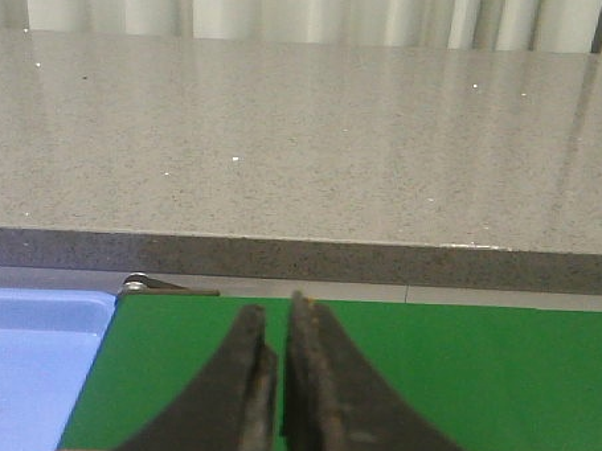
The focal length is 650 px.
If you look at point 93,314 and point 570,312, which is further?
point 93,314

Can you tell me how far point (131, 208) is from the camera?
569 mm

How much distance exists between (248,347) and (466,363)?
375 mm

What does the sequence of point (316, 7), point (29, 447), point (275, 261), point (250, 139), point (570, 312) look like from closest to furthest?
point (29, 447), point (570, 312), point (275, 261), point (250, 139), point (316, 7)

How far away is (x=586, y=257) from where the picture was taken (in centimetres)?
53.8

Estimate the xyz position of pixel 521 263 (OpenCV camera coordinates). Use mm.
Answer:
(182, 31, 542)

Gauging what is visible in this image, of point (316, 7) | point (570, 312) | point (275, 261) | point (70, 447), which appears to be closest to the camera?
point (70, 447)

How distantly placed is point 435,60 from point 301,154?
45.7cm

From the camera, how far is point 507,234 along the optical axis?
557mm

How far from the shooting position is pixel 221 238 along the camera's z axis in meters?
0.54

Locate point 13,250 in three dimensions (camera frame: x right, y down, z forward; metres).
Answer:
(-0.243, 0.021, 0.548)

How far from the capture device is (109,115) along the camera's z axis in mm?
763

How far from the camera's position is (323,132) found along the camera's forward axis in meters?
0.75

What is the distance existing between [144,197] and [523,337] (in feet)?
1.11

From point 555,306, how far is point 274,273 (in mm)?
240

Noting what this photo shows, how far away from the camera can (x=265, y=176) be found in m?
0.64

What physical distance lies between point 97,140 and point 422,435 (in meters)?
0.67

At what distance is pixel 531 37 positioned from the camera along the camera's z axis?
110.2 cm

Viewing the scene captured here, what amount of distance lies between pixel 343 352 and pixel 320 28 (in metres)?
1.06

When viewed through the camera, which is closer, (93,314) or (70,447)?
(70,447)

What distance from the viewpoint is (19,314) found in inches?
22.15

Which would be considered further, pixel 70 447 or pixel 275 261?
pixel 275 261

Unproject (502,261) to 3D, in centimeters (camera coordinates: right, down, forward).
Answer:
(16.6, 2.9, 54.2)
